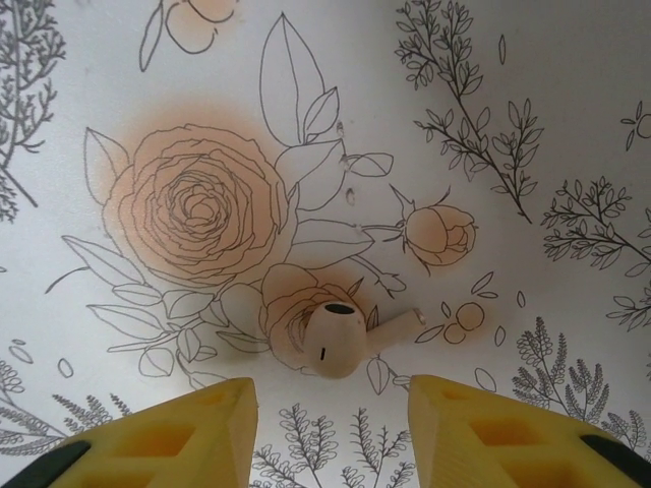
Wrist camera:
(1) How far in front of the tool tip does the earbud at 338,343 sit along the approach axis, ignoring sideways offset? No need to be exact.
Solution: The earbud at 338,343: 0.01 metres.
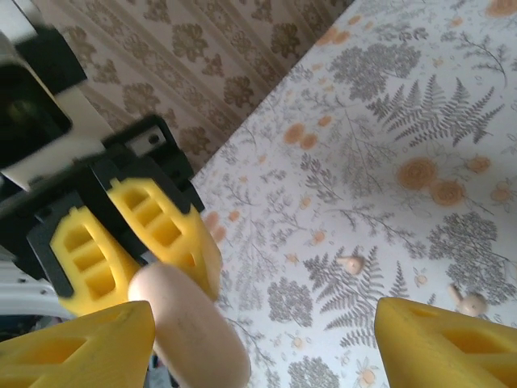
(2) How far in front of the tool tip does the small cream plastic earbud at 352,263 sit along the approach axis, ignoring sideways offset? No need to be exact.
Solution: The small cream plastic earbud at 352,263: 0.20 metres.
